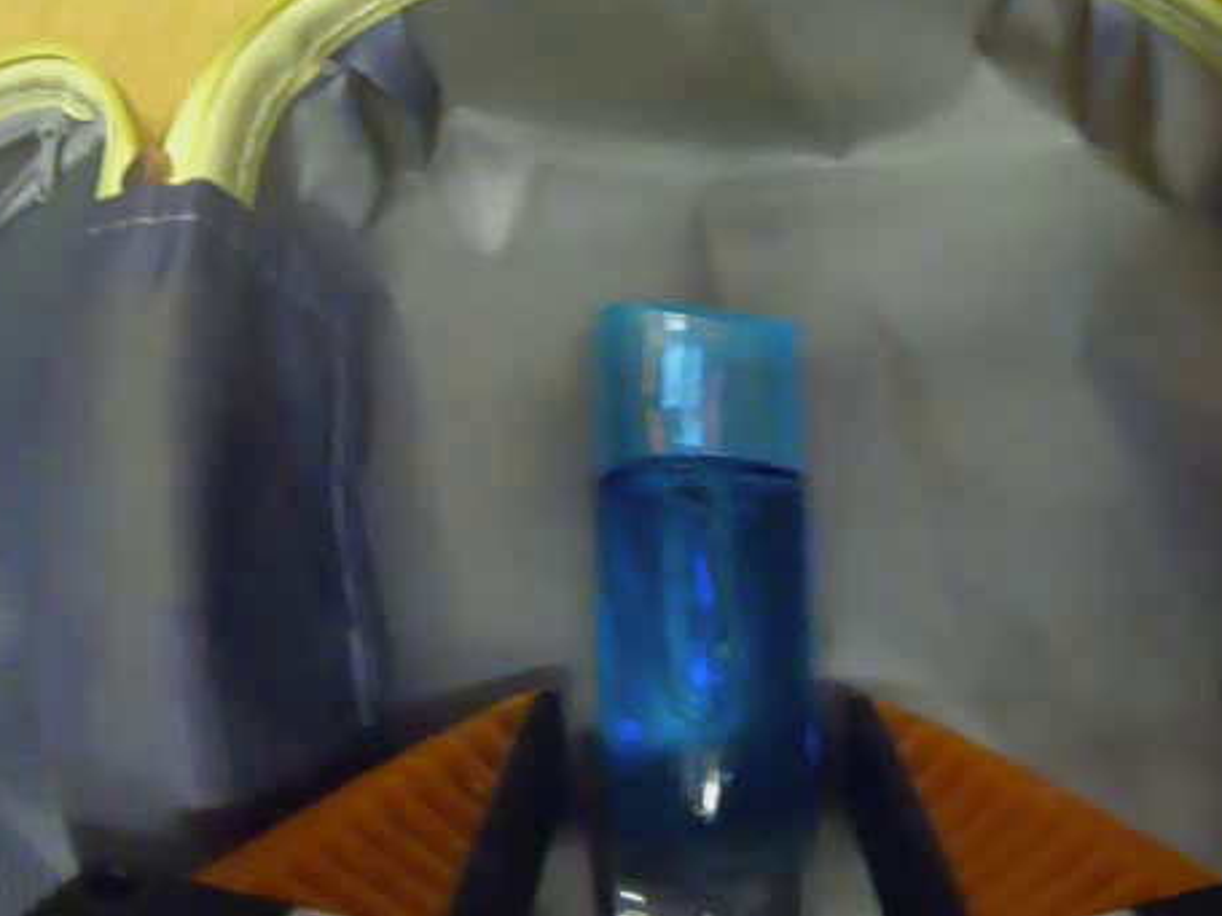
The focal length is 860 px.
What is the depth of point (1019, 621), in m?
0.15
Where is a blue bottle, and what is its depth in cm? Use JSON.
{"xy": [699, 372], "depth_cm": 14.9}
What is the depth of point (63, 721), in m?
0.09
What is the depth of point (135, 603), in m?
0.10
